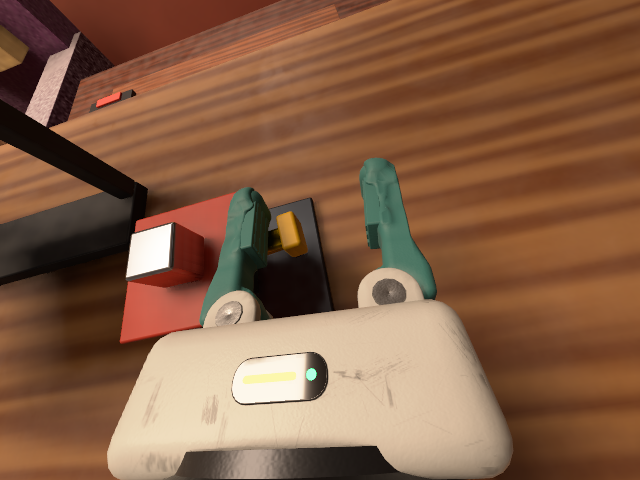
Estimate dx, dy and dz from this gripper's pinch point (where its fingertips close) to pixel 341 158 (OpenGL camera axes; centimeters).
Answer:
(2.4, 5.0, -9.1)

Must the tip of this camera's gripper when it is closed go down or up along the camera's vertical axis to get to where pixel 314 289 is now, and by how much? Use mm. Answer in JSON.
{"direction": "down", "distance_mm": 61}

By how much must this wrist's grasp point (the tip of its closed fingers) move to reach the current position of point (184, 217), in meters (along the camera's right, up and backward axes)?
(-0.074, -0.012, -0.012)

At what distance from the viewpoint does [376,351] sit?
43 millimetres

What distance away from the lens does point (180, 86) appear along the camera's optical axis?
0.304 meters

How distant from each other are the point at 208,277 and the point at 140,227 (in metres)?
0.061

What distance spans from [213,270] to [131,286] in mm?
49

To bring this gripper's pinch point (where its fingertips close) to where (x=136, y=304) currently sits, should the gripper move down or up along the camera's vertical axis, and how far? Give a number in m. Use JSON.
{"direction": "down", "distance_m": 0.058}

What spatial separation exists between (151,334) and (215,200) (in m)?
0.075

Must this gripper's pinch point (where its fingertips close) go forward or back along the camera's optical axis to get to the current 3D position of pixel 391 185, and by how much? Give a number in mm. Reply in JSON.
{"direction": "back", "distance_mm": 23}

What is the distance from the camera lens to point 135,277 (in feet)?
0.328

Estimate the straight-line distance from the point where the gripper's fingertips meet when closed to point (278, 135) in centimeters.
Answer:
14.9

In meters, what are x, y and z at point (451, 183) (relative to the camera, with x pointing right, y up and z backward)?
(0.104, 0.045, -0.182)

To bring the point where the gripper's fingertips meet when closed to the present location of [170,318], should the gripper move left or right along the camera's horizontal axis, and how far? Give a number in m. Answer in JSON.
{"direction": "left", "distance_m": 0.069}

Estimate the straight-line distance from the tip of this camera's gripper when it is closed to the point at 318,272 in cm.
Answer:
7.1

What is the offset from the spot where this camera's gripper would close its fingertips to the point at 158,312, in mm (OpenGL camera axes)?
(-76, -61, 6)

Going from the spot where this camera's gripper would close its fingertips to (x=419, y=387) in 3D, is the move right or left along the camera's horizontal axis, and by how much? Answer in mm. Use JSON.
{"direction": "right", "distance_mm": 21}

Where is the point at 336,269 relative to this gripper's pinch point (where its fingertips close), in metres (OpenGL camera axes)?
(0.017, -0.048, -0.057)

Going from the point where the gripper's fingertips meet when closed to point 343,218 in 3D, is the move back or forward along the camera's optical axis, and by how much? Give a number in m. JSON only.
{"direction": "forward", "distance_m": 0.070}

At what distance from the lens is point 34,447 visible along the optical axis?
179 millimetres
